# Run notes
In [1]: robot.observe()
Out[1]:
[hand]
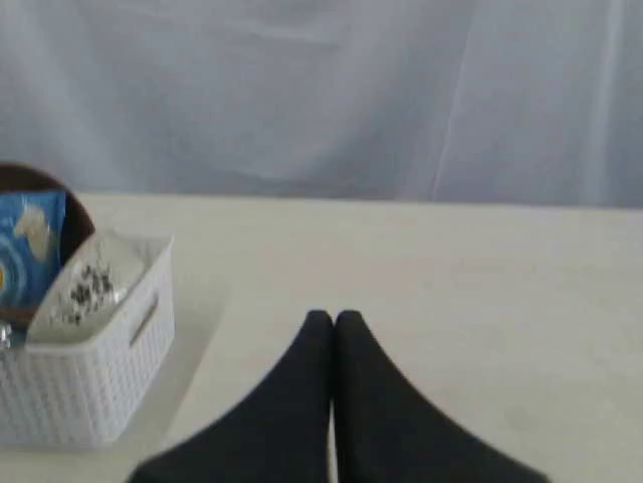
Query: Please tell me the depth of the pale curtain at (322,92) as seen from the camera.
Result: 74.2 cm
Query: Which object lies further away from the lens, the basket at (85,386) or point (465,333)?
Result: point (465,333)
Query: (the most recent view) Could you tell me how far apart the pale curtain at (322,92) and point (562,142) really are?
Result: 37.7 cm
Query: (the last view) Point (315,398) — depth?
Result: 7.7 cm
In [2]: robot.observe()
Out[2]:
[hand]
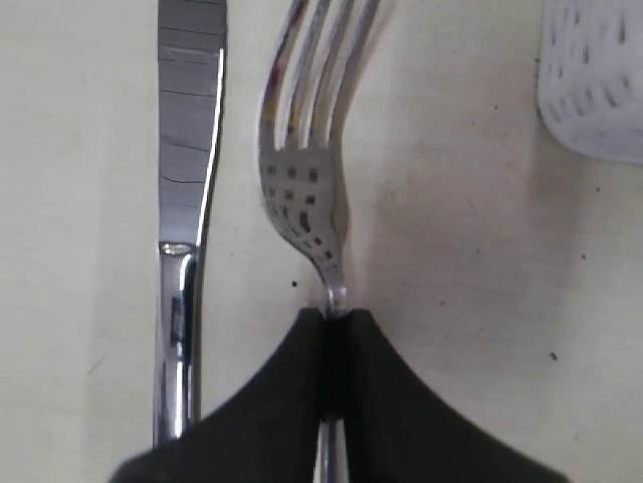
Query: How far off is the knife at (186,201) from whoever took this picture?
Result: 13.2 cm
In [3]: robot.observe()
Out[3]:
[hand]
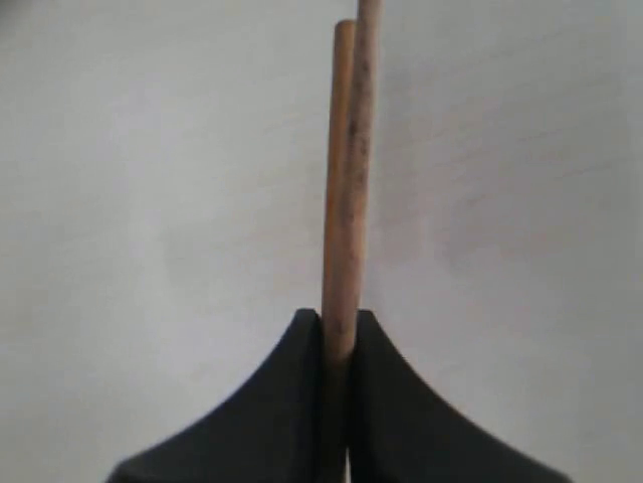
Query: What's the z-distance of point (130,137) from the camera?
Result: 15.3 cm
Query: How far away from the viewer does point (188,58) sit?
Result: 14.8 cm
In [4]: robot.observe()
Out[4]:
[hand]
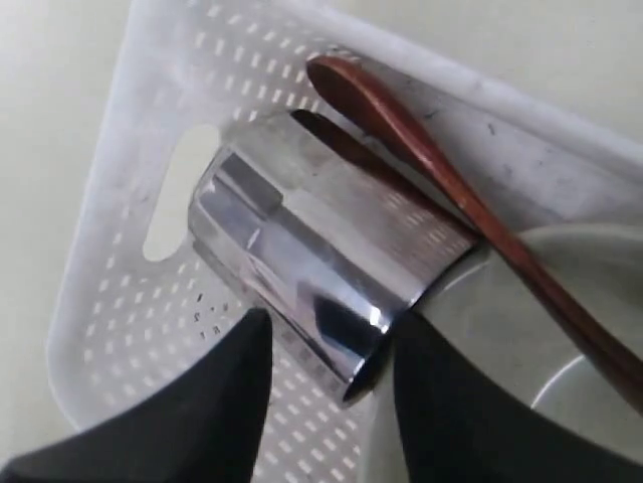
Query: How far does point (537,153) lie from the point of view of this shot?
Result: 16.1 cm
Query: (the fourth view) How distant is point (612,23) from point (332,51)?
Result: 9.6 cm
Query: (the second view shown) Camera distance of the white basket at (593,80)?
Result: 8.6 cm
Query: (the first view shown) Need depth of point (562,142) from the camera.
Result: 77.0 cm
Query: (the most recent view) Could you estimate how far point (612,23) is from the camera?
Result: 14.6 cm
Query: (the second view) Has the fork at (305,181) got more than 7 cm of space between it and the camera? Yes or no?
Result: yes
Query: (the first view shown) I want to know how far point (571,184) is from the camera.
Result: 80.2 cm
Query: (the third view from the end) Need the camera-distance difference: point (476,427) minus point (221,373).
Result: -6.5 cm
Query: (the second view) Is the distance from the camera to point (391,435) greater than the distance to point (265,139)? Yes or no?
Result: no
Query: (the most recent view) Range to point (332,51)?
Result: 19.8 cm
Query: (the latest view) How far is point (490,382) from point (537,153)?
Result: 10.0 cm
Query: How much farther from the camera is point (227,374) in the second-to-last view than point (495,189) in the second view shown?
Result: 4.5 cm
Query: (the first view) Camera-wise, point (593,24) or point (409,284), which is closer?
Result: point (409,284)
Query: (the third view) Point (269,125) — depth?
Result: 15.2 cm
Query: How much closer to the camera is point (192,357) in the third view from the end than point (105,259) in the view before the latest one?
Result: 2.5 cm
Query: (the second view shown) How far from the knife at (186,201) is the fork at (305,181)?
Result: 3.3 cm
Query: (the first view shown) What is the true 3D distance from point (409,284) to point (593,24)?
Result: 47.5 cm
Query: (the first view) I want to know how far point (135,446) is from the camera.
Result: 35.3 cm
